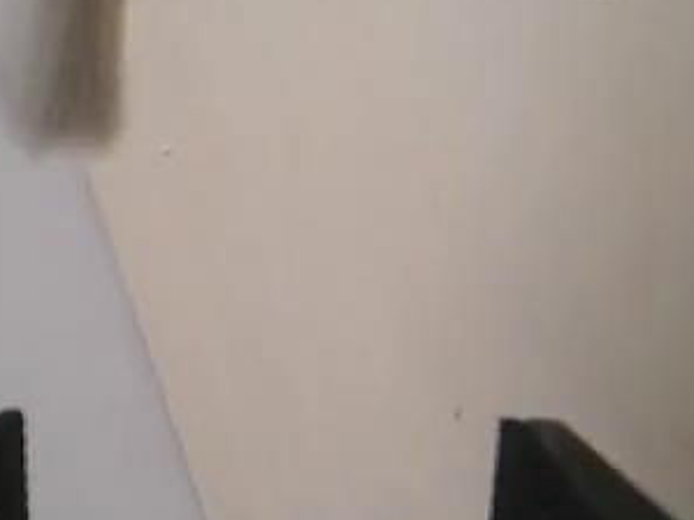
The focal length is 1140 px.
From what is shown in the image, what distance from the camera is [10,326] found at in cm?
45.8

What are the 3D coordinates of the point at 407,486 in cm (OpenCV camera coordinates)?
(2.0, 7.6, 39.1)

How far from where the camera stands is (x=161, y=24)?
409mm

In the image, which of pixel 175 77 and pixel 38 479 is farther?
pixel 38 479

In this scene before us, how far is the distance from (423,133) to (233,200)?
111 mm

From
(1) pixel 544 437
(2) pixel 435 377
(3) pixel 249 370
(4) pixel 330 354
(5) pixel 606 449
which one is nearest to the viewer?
(1) pixel 544 437

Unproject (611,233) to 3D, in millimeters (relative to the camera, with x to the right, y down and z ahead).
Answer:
(64, -7, 284)

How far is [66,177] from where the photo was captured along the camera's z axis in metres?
0.482

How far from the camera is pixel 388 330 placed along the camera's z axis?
0.369 meters

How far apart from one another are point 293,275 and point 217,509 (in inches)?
6.25

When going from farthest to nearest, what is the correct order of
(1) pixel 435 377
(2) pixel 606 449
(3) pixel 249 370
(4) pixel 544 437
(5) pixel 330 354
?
(3) pixel 249 370, (5) pixel 330 354, (1) pixel 435 377, (2) pixel 606 449, (4) pixel 544 437

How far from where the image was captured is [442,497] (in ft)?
1.243

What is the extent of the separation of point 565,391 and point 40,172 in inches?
10.01

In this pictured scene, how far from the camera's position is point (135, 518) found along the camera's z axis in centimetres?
49.4

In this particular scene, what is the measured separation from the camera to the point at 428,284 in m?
0.345

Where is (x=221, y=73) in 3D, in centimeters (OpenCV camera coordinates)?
(-4.3, -6.5, 39.0)

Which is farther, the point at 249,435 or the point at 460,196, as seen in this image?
the point at 249,435

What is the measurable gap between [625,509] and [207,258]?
1.152 feet

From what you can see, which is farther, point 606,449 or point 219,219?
point 219,219

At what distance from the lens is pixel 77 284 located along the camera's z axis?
1.583 feet

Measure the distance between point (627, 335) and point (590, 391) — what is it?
0.024 meters

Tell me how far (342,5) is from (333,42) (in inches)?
0.51

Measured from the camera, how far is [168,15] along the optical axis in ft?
1.327
